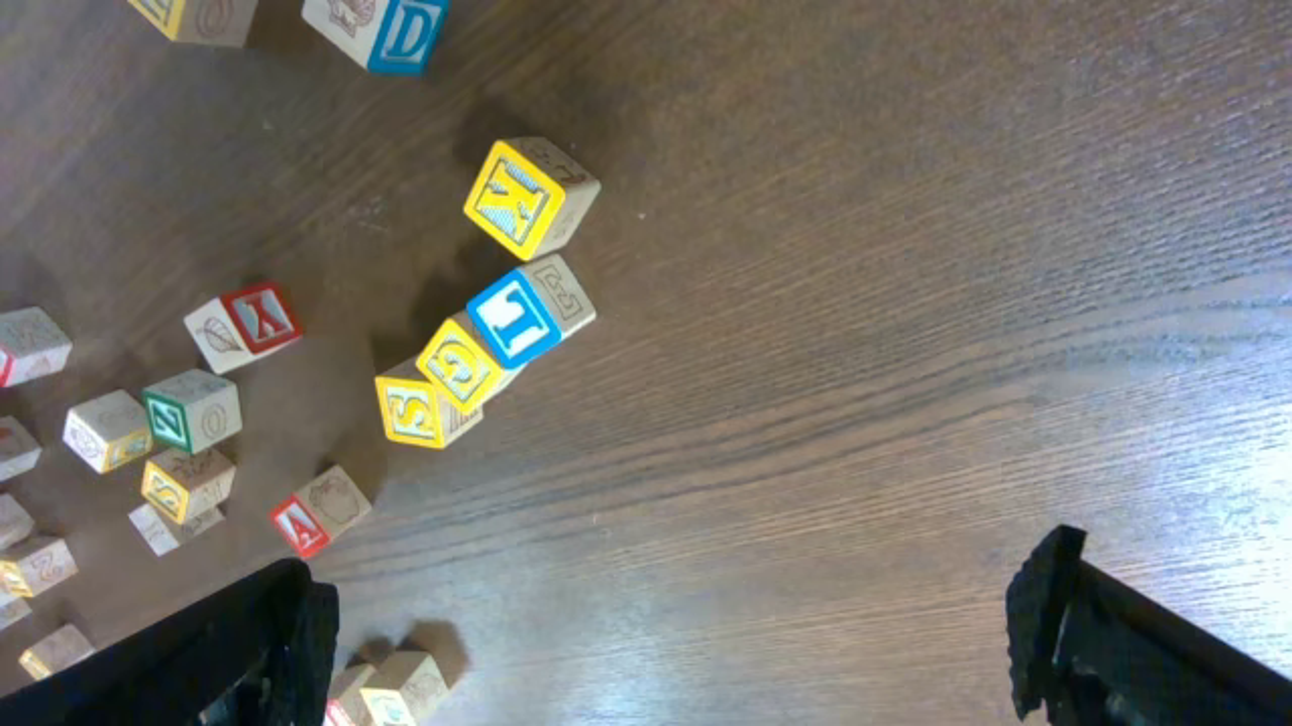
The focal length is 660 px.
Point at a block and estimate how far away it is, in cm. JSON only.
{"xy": [194, 412], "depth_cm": 33.4}
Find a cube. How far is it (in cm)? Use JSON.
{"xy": [105, 432], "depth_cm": 36.7}
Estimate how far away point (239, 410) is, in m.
0.360
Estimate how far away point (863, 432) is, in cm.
24.0
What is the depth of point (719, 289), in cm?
24.0
